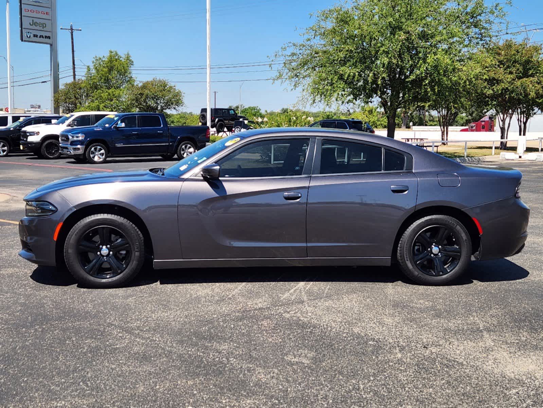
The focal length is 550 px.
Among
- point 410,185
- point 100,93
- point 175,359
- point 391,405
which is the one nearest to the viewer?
point 391,405

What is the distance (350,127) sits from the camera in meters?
27.6

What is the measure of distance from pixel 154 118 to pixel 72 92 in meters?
33.6

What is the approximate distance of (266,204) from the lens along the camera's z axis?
5094 millimetres

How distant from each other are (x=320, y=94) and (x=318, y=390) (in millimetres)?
21913

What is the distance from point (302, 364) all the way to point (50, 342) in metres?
1.82

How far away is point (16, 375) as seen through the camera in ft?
11.2

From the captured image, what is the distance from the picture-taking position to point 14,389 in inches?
128

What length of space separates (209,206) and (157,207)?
48 centimetres

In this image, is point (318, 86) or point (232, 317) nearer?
point (232, 317)

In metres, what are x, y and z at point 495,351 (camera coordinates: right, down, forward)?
(1.58, 1.04, 3.85)

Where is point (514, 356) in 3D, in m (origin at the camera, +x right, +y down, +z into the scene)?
(1.68, 1.05, 3.79)

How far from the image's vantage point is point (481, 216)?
5.30 metres

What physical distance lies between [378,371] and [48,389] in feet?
6.66

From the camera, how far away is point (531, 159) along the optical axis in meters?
25.6

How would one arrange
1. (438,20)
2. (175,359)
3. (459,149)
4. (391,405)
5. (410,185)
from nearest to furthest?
(391,405), (175,359), (410,185), (438,20), (459,149)

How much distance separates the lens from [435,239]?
5.35 meters

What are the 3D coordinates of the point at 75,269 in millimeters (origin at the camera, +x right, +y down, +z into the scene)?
(-1813, 606, 5082)

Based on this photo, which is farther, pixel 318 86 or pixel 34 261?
pixel 318 86

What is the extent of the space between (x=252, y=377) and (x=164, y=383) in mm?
540

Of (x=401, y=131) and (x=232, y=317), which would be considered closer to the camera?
(x=232, y=317)

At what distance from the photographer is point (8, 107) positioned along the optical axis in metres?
53.8

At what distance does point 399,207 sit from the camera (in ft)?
17.1
